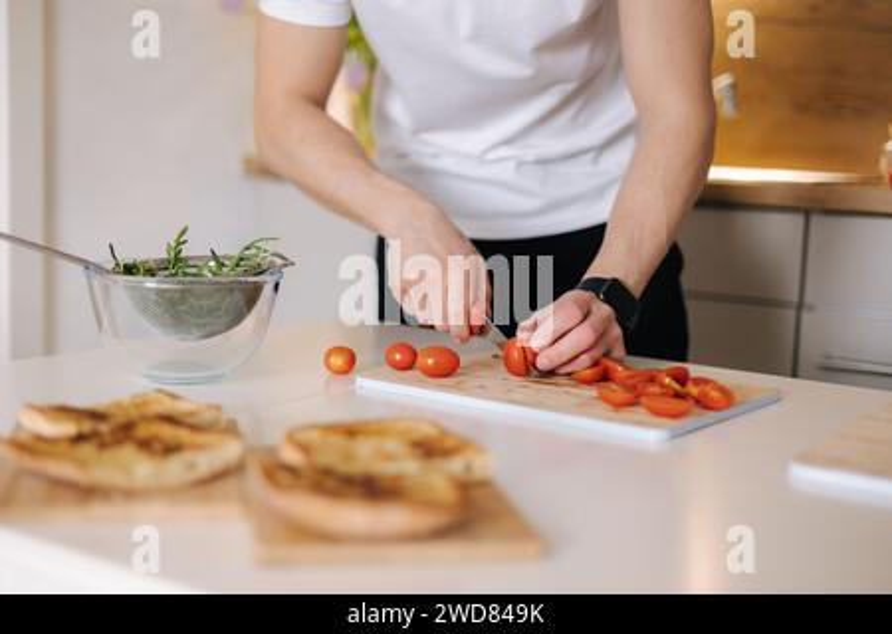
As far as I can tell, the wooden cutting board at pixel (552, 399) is 1.82 m from the camera.
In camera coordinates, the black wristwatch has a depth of 2.03 m.
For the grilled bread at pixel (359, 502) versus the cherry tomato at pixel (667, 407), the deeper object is the cherry tomato.
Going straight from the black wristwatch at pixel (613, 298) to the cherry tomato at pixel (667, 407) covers 0.29 m.
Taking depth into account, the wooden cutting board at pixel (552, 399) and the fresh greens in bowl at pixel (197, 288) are 0.35 m apart.
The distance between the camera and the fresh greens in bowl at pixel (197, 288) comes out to 1.79 m.
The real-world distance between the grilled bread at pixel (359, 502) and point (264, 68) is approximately 1.11 m.
